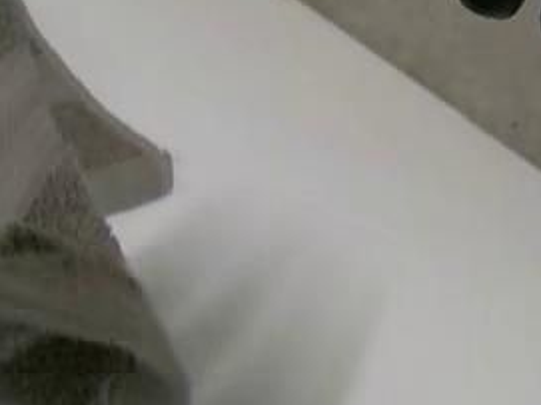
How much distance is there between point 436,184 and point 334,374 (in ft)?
0.741

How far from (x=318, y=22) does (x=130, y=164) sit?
0.359 metres

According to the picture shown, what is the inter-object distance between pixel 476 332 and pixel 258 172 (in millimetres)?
135

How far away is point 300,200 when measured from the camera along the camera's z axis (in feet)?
1.323

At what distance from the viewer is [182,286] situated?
1.003 ft

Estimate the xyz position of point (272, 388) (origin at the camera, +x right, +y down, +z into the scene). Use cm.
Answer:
(0.1, 6.8, 28.8)

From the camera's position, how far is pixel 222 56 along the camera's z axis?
1.609 feet

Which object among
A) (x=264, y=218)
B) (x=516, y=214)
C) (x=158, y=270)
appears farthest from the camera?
(x=516, y=214)

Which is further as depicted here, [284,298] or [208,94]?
[208,94]

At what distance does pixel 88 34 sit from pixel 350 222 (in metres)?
0.174

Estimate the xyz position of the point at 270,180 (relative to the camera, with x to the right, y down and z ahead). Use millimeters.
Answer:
(0, -11, 404)

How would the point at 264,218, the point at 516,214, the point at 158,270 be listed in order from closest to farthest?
1. the point at 158,270
2. the point at 264,218
3. the point at 516,214

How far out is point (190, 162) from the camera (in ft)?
1.245

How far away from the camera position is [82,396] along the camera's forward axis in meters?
0.229

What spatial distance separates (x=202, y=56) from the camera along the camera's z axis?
0.477 metres

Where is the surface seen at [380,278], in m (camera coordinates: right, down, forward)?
(0.053, 0.037, 0.384)

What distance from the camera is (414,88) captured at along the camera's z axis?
2.080 ft

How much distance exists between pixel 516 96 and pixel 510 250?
0.187 metres

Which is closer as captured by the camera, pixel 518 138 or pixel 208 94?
pixel 208 94

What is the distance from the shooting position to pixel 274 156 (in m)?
0.426

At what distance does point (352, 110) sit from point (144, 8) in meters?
0.152

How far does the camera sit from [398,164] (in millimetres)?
502

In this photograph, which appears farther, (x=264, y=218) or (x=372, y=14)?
(x=372, y=14)
